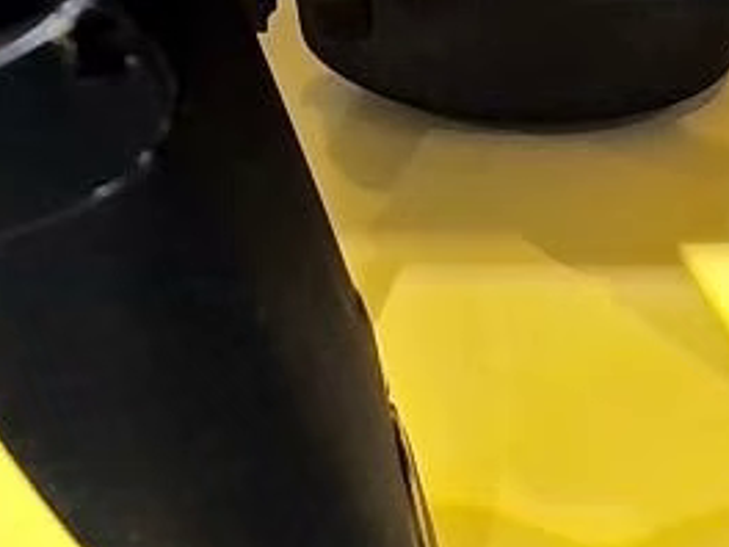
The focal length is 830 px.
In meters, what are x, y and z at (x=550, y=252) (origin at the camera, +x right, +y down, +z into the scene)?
(0.045, -0.006, 0.205)

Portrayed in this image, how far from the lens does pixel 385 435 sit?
0.089 metres

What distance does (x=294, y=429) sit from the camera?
0.254ft

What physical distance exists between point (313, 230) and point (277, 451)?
20mm

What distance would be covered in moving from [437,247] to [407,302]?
0.073ft

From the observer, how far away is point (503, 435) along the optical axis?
0.544 ft

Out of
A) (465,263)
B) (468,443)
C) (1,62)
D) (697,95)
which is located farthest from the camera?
(697,95)

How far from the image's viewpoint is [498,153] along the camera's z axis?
0.804 feet

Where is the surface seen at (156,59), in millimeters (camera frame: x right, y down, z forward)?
(-15, -16, 61)

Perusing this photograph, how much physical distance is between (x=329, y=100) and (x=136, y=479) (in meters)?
0.227

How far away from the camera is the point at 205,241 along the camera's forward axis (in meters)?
0.067

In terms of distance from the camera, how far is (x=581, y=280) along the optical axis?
195 mm

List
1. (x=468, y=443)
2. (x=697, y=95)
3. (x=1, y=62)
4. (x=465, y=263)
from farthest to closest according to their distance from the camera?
(x=697, y=95) → (x=465, y=263) → (x=468, y=443) → (x=1, y=62)

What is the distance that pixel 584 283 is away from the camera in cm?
19.4

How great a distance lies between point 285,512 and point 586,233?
0.148 m

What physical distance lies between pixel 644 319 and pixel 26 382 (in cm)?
14.4

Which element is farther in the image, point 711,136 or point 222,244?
point 711,136

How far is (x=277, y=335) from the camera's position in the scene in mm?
74

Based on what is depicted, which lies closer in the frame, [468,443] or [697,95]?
[468,443]

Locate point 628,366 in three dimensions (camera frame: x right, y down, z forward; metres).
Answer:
(0.054, 0.018, 0.173)

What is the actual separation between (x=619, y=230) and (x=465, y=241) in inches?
1.50

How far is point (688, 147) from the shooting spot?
0.230 m

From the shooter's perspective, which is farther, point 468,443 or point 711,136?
point 711,136
